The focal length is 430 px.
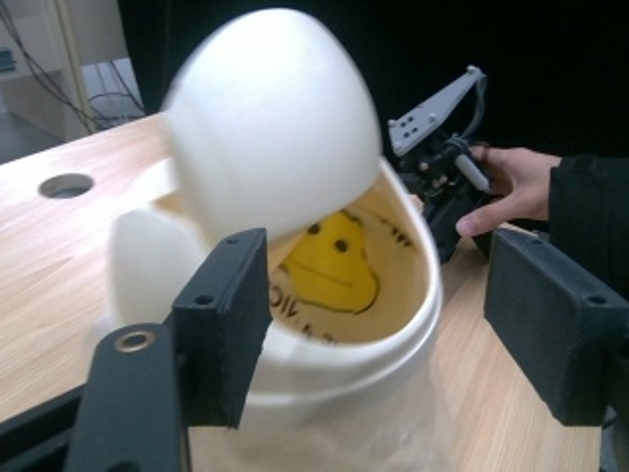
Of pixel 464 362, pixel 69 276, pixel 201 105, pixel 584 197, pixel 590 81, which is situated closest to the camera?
pixel 201 105

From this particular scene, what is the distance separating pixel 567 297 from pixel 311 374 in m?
0.079

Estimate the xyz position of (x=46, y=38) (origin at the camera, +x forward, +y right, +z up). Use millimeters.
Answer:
(1351, -829, 612)

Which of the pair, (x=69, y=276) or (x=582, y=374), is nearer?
(x=582, y=374)

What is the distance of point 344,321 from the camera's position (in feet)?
0.809

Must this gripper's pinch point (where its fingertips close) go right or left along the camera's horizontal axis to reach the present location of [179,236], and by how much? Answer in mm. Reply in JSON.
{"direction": "left", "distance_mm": 54}

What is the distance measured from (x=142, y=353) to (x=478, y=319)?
0.337 m

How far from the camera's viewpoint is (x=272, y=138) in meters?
0.125

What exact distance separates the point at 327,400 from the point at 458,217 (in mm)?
252

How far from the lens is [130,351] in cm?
6.4

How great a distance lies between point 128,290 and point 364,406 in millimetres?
85

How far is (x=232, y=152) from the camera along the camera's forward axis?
4.69 inches

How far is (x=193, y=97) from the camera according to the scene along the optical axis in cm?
11.7

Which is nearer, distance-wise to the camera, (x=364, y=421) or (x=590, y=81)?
(x=364, y=421)

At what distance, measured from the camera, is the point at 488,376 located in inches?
12.07

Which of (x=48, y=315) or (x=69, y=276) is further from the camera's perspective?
(x=69, y=276)

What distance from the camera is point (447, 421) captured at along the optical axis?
0.277 meters

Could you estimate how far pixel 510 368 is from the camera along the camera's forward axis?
0.314 meters

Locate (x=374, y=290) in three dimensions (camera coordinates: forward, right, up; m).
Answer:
(0.234, 0.033, -0.030)

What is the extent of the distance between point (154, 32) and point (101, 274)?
1232mm

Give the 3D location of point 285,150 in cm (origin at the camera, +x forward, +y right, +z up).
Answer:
(12.7, -0.8, 2.5)

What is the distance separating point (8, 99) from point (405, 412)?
2.197 m

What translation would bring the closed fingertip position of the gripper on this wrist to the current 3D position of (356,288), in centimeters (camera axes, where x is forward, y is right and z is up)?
(12.9, 0.9, -2.2)

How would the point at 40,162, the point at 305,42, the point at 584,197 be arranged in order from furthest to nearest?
the point at 40,162 > the point at 584,197 > the point at 305,42

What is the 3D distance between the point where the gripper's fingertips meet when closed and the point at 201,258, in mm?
48

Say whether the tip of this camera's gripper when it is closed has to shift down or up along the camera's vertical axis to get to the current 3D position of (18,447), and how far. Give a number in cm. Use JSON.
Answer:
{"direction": "down", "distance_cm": 2.1}

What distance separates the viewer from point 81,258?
0.370m
